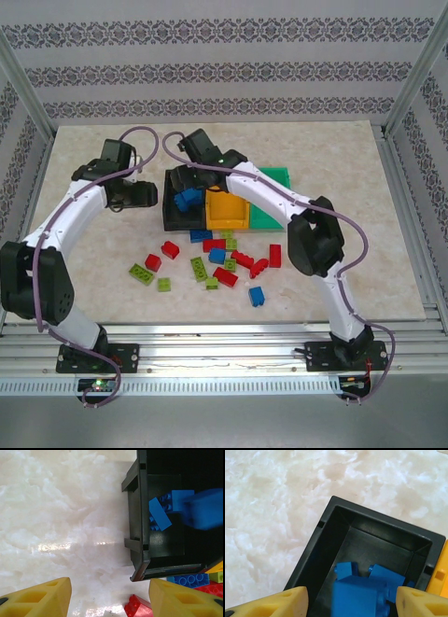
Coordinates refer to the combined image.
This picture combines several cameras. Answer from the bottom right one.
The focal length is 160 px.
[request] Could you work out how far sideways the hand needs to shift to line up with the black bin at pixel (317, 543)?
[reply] Looks like 1.4 inches to the left.
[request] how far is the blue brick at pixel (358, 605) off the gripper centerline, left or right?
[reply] Around 0.2 inches to the right.
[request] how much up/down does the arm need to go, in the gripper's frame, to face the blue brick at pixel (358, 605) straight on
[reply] You need 1.5 inches down.
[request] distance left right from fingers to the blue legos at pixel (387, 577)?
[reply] It's 1.6 inches to the right.
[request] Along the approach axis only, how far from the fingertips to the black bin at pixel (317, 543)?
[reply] Approximately 3.0 inches.
